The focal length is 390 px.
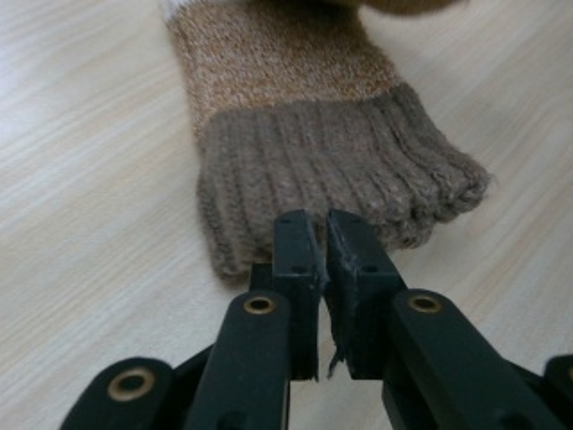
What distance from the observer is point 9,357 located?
123mm

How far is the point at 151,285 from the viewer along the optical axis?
13.9 centimetres

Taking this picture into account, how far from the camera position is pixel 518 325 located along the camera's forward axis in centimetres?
14.5

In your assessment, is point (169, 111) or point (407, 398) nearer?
point (407, 398)

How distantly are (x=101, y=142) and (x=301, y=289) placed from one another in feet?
0.43

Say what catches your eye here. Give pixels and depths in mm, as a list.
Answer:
- brown ribbed cuff (337,162): 142 mm

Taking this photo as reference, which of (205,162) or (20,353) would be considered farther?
(205,162)

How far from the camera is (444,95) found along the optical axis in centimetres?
20.4

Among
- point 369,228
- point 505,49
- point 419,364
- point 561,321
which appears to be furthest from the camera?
point 505,49

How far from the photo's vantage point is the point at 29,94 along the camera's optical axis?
178mm

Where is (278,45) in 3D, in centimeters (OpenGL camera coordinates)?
(-0.4, 8.4, -19.3)

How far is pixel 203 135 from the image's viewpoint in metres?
0.17

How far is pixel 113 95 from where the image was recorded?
0.598 feet

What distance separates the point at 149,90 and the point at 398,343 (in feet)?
0.55

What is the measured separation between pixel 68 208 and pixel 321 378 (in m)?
0.11

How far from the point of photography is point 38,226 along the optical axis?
146mm

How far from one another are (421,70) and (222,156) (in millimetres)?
131

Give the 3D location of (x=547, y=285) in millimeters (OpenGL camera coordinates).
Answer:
(104, -28, -154)
